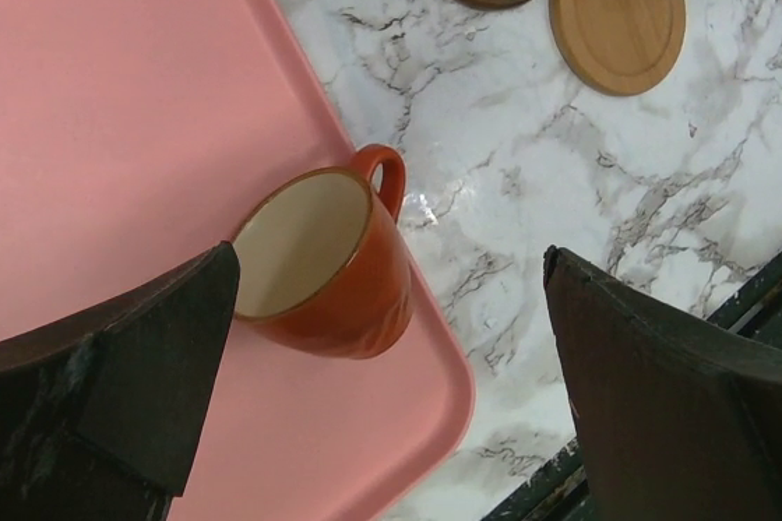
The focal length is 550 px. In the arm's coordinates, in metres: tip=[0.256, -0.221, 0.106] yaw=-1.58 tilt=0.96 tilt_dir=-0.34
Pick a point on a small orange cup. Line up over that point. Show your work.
Small orange cup: at (327, 280)
Spot straight below the gripper: (364, 254)
Gap right in the image ≈ -0.011 m
Gap up in the image ≈ -0.008 m
Image right, in the arm's axes = (cos(yaw), sin(yaw)) = (cos(-1.58), sin(-1.58)) = (-0.009, -1.000)
Image up, in the arm's axes = (-sin(yaw), cos(yaw)) = (1.000, -0.009)
Move = gap right * image right + gap up * image up = -0.011 * (-0.009, -1.000) + (-0.008) * (1.000, -0.009) = (-0.008, 0.011) m
Goal = tip + move = (0.256, -0.221) + (-0.008, 0.011) = (0.248, -0.210) m
Distance to move = sqrt((-0.008)^2 + 0.011^2) = 0.014 m
Lined up before moving (within 0.02 m)? 0.014 < 0.02, so yes
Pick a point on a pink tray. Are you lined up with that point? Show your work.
Pink tray: at (144, 95)
Spot straight below the gripper: (364, 254)
Gap right in the image ≈ -0.064 m
Gap up in the image ≈ 0.055 m
Image right, in the arm's axes = (cos(yaw), sin(yaw)) = (cos(-1.58), sin(-1.58)) = (-0.009, -1.000)
Image up, in the arm's axes = (-sin(yaw), cos(yaw)) = (1.000, -0.009)
Move = gap right * image right + gap up * image up = -0.064 * (-0.009, -1.000) + 0.055 * (1.000, -0.009) = (0.056, 0.064) m
Goal = tip + move = (0.256, -0.221) + (0.056, 0.064) = (0.312, -0.157) m
Distance to move = sqrt(0.056^2 + 0.064^2) = 0.085 m
Lined up (within 0.02 m)? 0.085 >= 0.02, so no
